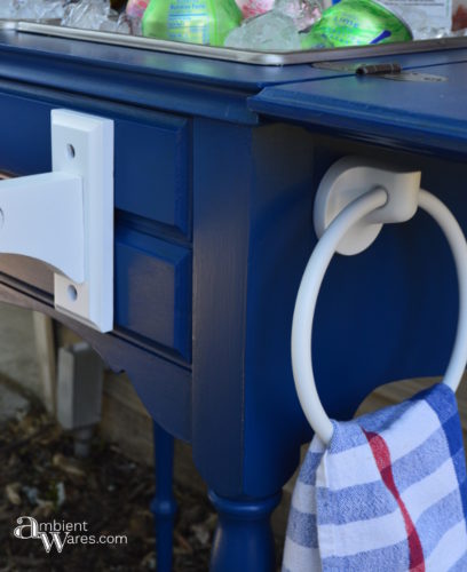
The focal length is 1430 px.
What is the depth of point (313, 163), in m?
1.020
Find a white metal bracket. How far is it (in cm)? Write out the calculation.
Location: (357, 185)
Endpoints: (314, 215), (419, 180)
Size in pixels = sqrt((419 - 314)^2 + (215 - 180)^2) = 111 px
Real size ≈ 8.0 cm
Distance from the camera = focal length * real size / size in pixels = 1430 * 8.0 / 111 = 103.1 cm
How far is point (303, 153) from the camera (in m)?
1.009
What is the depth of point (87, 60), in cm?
107.4
